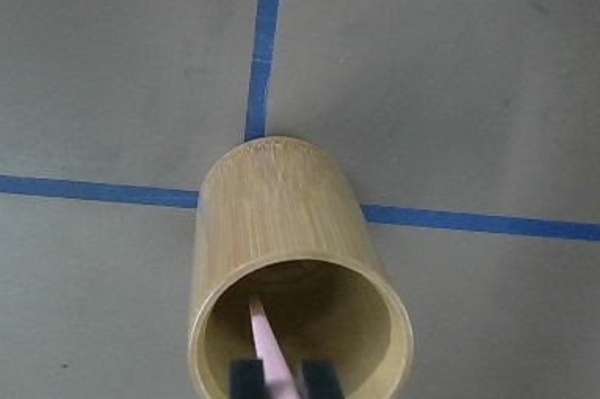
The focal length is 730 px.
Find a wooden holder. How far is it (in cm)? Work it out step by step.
Pixel: (281, 226)
Endpoints: (192, 277), (389, 283)
Size in pixels = √((389 − 192)² + (283 − 277)²) = 197 px
True size ≈ 7.6 cm
Distance from the camera = focal length × true size ÷ size in pixels = 730 × 7.6 ÷ 197 = 28.2 cm
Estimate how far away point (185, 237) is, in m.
0.39
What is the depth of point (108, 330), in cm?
40.5
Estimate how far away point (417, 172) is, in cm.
37.4
